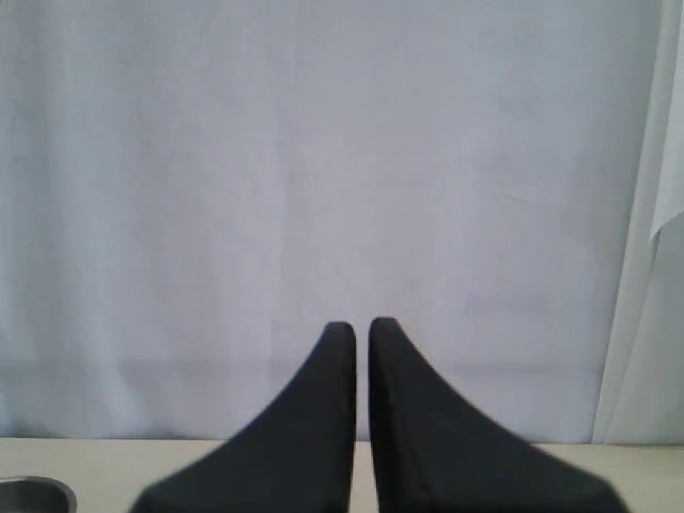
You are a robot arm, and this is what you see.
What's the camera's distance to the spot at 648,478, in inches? 27.5 inches.
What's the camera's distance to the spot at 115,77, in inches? 27.6 inches.
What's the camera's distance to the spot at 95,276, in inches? 29.9 inches.
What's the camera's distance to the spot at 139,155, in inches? 28.4 inches.
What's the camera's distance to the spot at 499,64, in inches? 26.9 inches.
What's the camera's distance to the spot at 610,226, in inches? 28.4 inches.
